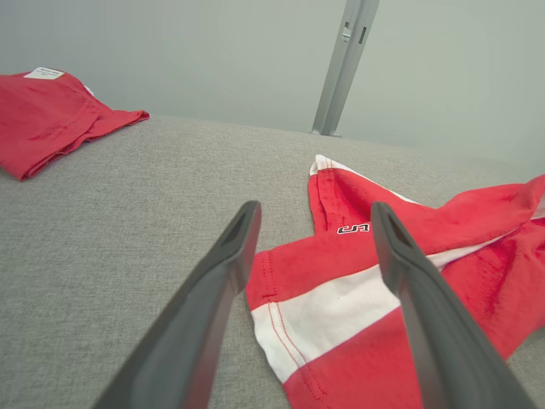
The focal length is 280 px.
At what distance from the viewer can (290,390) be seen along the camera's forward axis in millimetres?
150

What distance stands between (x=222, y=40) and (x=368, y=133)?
0.447 m

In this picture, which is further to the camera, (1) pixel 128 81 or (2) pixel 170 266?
(1) pixel 128 81

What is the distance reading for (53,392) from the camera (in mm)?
139

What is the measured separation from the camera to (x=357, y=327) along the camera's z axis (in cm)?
16.5

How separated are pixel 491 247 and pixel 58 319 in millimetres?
281

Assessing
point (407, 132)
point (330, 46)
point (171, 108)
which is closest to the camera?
point (330, 46)

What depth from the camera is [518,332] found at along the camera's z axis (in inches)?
5.72

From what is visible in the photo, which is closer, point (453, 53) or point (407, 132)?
point (453, 53)

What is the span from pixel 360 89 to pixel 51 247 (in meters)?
0.690

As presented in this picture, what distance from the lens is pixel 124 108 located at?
2.119ft

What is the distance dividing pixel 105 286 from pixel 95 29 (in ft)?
1.897

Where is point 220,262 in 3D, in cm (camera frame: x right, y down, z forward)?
(-1.4, 1.6, 7.9)

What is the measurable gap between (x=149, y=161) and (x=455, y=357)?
0.284m

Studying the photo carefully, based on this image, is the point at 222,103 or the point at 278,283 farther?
the point at 222,103

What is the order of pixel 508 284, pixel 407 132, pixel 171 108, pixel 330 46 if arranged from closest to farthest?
pixel 508 284
pixel 330 46
pixel 171 108
pixel 407 132

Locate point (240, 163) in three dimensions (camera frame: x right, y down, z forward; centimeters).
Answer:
(-3.3, -4.4, 30.4)

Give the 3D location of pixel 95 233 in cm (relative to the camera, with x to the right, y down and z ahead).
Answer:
(-12.2, 2.0, 20.7)

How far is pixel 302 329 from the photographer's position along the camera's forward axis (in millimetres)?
168

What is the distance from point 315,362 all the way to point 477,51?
2.806ft

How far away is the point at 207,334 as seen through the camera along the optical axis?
6.7 cm

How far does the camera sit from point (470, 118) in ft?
2.512

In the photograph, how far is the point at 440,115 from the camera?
0.750m
